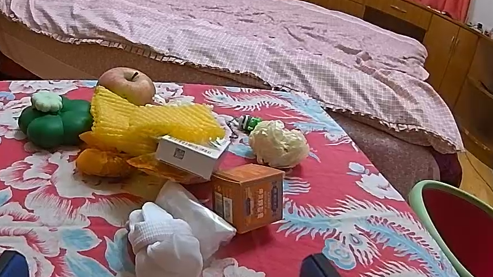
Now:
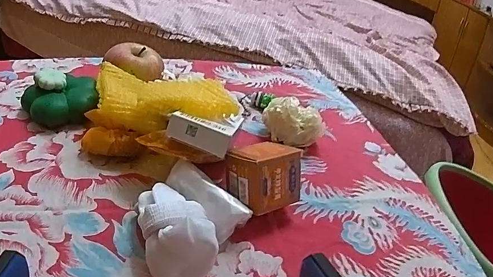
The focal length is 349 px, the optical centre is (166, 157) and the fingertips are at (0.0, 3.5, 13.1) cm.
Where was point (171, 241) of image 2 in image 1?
[159, 257]
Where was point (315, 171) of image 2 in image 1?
[299, 192]
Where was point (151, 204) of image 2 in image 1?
[141, 221]
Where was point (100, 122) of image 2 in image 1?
[94, 144]
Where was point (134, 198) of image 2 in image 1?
[124, 216]
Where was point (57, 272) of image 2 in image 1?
out of view
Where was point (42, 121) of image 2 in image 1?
[38, 142]
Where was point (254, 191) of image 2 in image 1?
[238, 211]
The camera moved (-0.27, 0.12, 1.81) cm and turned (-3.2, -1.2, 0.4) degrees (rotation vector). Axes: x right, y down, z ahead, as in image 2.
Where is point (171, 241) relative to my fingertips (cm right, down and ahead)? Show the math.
Same point in image 1: (159, 257)
Lens distortion: small
With the camera's turn undone = (159, 257) rotated by (3.2, 1.2, -0.4) degrees = (167, 236)
Disparity in y = 236 - 241 = -5 px, too small to triangulate
Estimated depth: about 21.2 cm
Right of the camera = (x - centre x) * depth / focal length = (171 - 166) * 21.2 / 349 = 0.3 cm
Down from the camera = (y - centre y) * depth / focal length = (241 - 157) * 21.2 / 349 = 5.1 cm
From the fingertips = (right, down, depth) - fingertips = (0.3, 5.1, 21.2) - (0.0, 3.5, 13.1) = (0.3, 1.6, 8.1) cm
Between the fingers? no
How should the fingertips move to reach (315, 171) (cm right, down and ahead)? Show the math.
Same point in image 1: (299, 192)
Lens distortion: too large to triangulate
Estimated depth: about 33.5 cm
Right of the camera: about 15.4 cm
Down from the camera: about 1.5 cm
From the fingertips = (right, down, depth) - fingertips = (15.4, 1.5, 33.5) - (0.0, 3.5, 13.1) = (15.4, -2.0, 20.4) cm
Between the fingers? no
